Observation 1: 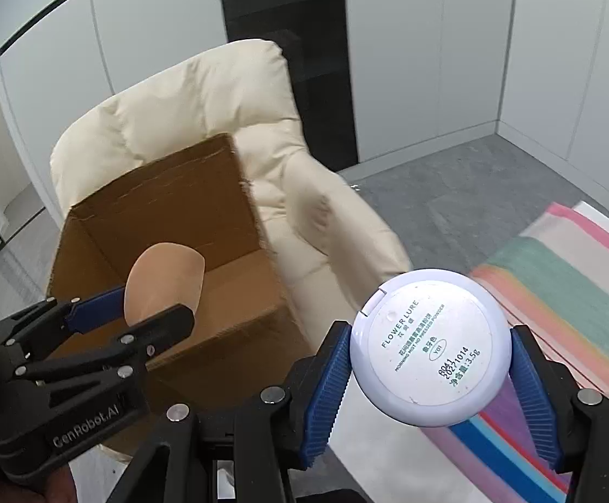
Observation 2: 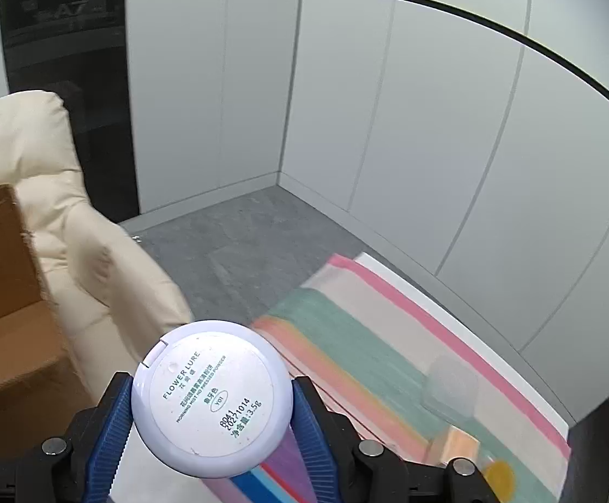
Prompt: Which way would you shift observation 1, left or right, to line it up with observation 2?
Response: left

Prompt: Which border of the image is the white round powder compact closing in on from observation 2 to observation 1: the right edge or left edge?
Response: right edge

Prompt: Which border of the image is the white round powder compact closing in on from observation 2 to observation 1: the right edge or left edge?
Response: right edge

